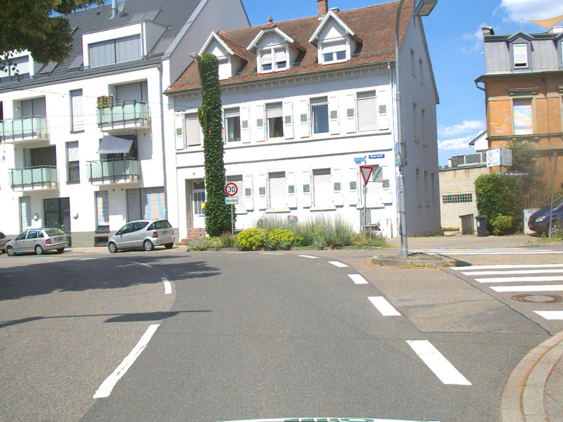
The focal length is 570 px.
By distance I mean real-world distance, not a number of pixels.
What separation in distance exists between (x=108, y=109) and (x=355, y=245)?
19.7m

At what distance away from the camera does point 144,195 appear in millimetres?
34315

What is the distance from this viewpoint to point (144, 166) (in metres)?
34.0

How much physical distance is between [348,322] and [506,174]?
21912 millimetres

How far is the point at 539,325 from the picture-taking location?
6.73 m

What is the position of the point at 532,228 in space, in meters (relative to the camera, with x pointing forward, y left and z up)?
(25.13, -11.25, -0.74)

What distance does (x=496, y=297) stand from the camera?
28.0 ft

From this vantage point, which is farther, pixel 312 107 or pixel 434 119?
pixel 434 119

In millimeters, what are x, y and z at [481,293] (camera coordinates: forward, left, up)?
(8952, -3182, -1244)

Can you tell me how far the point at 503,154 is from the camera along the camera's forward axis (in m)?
26.9

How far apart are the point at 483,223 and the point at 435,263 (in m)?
14.3

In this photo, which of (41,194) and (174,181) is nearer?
(174,181)

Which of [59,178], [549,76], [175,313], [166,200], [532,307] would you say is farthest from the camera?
[59,178]

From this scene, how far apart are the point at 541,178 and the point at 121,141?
23.7 meters

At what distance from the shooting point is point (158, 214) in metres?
33.9

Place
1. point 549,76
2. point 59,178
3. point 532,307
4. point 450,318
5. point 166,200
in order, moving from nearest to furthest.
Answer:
1. point 450,318
2. point 532,307
3. point 549,76
4. point 166,200
5. point 59,178

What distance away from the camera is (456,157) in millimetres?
58690

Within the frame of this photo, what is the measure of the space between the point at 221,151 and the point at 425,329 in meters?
20.8

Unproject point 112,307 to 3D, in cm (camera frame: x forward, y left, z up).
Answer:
(924, 271, -148)

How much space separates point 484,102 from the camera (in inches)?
1204

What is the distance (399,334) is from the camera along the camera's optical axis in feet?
21.1

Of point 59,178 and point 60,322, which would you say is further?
point 59,178

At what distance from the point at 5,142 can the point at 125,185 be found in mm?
9067
